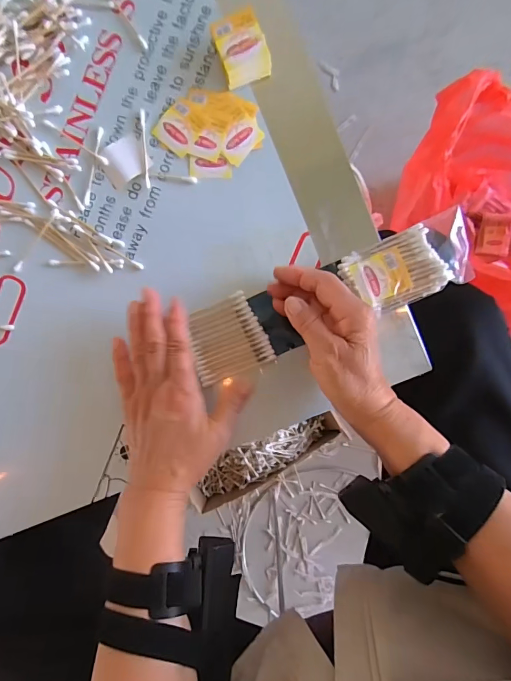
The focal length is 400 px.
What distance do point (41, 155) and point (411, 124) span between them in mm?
751

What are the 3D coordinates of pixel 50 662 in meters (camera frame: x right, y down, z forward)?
(-0.218, 0.344, 0.395)

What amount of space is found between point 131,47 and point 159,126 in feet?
0.253

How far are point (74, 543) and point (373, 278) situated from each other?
441 millimetres

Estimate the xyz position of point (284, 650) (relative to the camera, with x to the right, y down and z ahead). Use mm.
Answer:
(23, 242, 296)

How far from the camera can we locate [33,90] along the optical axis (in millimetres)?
377

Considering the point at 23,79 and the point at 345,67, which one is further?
the point at 345,67

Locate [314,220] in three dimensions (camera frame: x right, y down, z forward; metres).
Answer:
(0.054, -0.109, 0.373)

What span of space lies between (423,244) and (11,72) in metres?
0.411

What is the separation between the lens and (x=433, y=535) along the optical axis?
279mm

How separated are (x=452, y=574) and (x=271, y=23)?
19.01 inches

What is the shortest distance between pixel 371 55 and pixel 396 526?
90.8cm

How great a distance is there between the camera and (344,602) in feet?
1.010

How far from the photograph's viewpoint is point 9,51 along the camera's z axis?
37.6cm

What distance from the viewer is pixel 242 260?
37.1cm

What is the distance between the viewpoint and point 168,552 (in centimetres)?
28.7

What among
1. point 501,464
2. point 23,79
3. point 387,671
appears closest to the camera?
point 387,671

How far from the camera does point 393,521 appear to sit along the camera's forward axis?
0.292m

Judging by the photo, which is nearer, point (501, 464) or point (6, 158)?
point (501, 464)

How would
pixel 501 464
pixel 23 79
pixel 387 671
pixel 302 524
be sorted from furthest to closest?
pixel 302 524 > pixel 23 79 > pixel 501 464 > pixel 387 671

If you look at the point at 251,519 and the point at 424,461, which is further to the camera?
the point at 251,519

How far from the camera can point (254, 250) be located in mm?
370

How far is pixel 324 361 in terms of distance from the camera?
295mm
